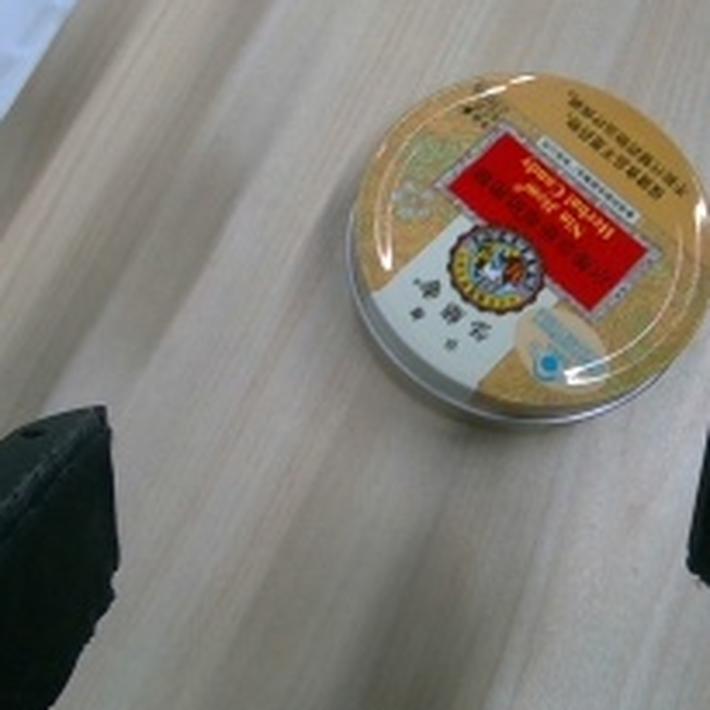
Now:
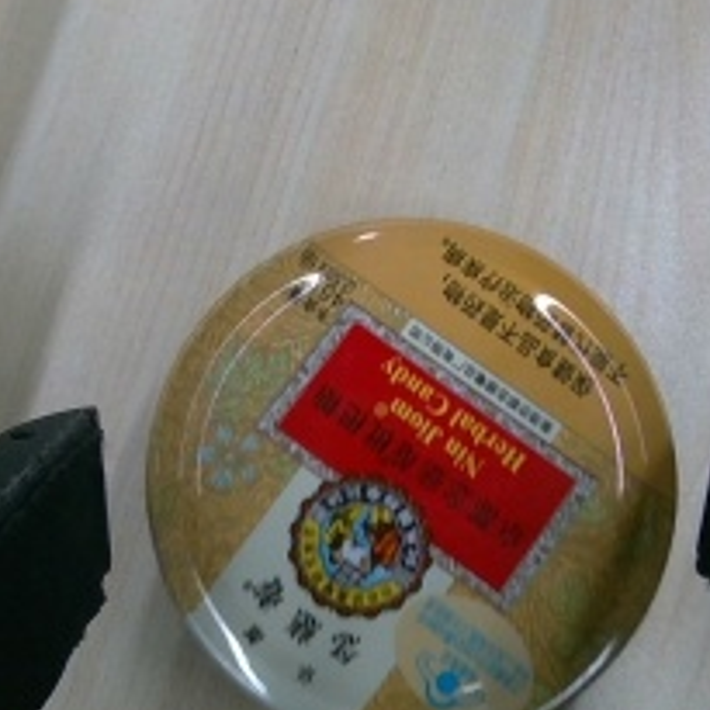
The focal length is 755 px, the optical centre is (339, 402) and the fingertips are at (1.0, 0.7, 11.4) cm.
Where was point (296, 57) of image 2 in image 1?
out of view
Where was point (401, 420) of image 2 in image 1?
[531, 196]
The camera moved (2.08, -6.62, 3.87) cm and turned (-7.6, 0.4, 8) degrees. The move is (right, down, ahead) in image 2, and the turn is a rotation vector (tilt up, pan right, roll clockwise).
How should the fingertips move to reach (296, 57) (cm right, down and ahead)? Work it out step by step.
In image 1: out of view, so can't triangulate
Estimated depth: about 13.2 cm
Right of the camera = (x - centre x) * depth / focal length = (296 - 339) * 13.2 / 755 = -0.8 cm
Down from the camera = (y - centre y) * depth / focal length = (57 - 402) * 13.2 / 755 = -6.0 cm
From the fingertips = (right, down, depth) - fingertips = (-0.8, -6.0, 13.2) - (1.0, 0.7, 11.4) = (-1.8, -6.7, 1.8) cm
Would the fingertips close on that exact spot? no
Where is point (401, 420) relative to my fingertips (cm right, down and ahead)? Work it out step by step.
In image 1: (531, 196)
Lens distortion: small
Without the rotation = (531, 196) rotated by (7.6, -0.4, -8) degrees = (496, 58)
Disparity in y = 58 - 420 = -362 px
Pixels from centre = 58 - 402 = -344 px
Depth = (focal length * move down - pixels from centre * move ahead) / disparity = (755 * (-6.62) - (-344) * 3.87) / (-362) = (-4998.1 - (-1331.28)) / (-362) = -3666.82 / (-362) = 10.1 cm
Right of the camera = (x - centre x) * depth / focal length = (401 - 339) * 10.1 / 755 = 0.8 cm
Down from the camera = (y - centre y) * depth / focal length = (420 - 402) * 10.1 / 755 = 0.2 cm
From the fingertips = (right, down, depth) - fingertips = (0.8, 0.2, 10.1) - (1.0, 0.7, 11.4) = (-0.2, -0.5, -1.3) cm
Would the fingertips close on that exact spot? yes
